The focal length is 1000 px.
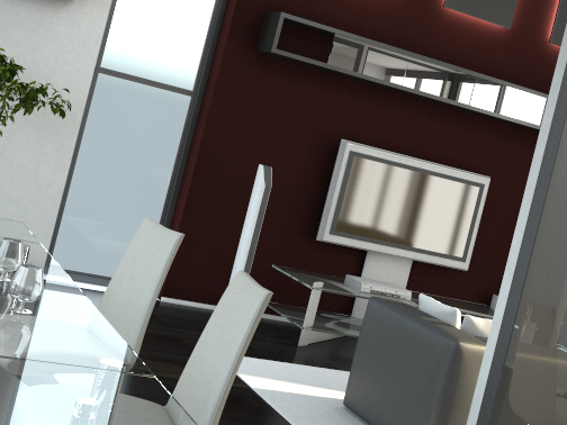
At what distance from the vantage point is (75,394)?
7.52 feet

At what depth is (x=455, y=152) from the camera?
327 inches

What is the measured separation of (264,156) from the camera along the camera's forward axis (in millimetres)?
7635

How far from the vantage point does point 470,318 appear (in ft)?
17.0

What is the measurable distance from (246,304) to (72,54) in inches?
173

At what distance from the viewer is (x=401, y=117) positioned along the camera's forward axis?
8.05 m

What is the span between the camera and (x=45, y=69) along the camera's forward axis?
6882 mm

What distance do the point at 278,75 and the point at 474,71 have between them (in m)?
1.78

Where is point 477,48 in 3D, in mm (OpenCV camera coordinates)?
(1621, -1365, 8223)

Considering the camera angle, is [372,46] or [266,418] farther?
[372,46]

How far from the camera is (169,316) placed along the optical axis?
7024mm

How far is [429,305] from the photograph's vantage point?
18.2ft

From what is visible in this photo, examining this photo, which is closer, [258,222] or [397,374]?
[397,374]

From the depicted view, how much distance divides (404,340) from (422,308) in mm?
391

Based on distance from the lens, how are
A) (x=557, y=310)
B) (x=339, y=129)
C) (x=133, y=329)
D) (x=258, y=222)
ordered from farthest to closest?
(x=339, y=129) > (x=258, y=222) > (x=133, y=329) > (x=557, y=310)

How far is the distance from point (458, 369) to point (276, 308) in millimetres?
2833

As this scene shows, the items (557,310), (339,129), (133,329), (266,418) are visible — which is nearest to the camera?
(557,310)

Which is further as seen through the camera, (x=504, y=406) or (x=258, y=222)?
(x=258, y=222)

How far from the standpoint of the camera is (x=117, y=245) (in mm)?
7524

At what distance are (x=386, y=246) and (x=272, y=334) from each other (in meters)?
1.27

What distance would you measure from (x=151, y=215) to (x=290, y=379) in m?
2.09

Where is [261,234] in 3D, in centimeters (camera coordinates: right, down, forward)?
(-17, 17, 773)

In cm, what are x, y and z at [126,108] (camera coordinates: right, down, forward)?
(-116, -77, 737)
